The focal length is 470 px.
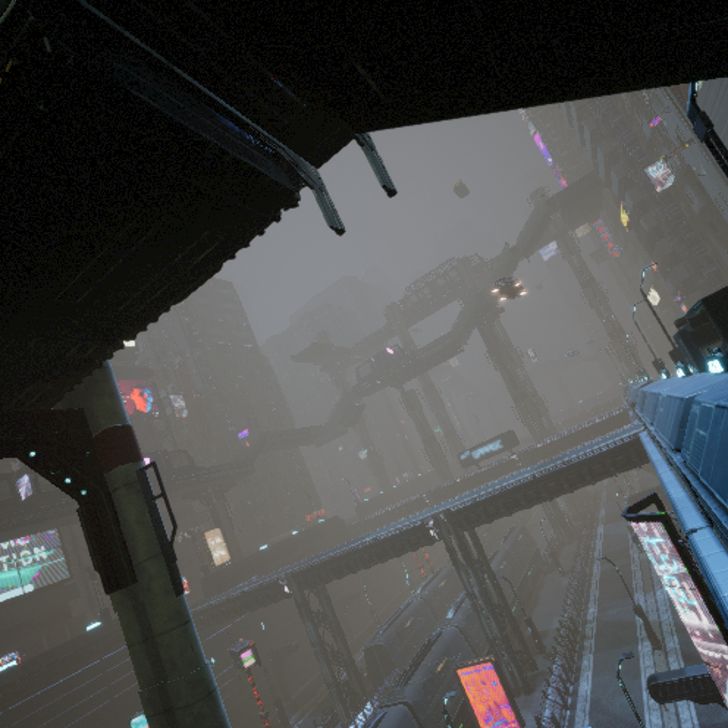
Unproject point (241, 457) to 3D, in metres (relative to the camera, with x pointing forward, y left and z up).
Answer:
(61.91, 15.95, -12.42)

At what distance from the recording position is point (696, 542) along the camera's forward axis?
7.30 meters

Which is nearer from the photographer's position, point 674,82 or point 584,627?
point 674,82

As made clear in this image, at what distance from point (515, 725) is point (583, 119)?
180ft

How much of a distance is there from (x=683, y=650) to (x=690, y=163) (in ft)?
114

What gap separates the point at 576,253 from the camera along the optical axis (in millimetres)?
73132

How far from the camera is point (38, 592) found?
44.0m

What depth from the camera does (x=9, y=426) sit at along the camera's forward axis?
11652 millimetres

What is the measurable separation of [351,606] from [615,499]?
3973 cm

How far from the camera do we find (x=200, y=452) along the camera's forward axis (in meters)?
70.1

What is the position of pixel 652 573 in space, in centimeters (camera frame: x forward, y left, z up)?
(3579, -2326, -1691)

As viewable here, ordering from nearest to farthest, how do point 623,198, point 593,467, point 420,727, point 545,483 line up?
point 420,727, point 593,467, point 545,483, point 623,198

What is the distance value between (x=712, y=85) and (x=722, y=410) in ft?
92.3

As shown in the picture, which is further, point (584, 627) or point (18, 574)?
point (18, 574)

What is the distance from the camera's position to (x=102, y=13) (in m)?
5.92

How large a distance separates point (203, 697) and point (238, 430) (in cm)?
6535

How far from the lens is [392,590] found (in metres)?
66.9

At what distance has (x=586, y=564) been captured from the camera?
141ft

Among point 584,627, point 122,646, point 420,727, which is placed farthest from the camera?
point 122,646

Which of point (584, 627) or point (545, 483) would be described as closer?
point (545, 483)

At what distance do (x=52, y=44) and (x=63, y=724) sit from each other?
134ft

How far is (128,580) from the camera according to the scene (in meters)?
12.0

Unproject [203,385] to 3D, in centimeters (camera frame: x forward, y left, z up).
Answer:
(7100, 2370, -340)
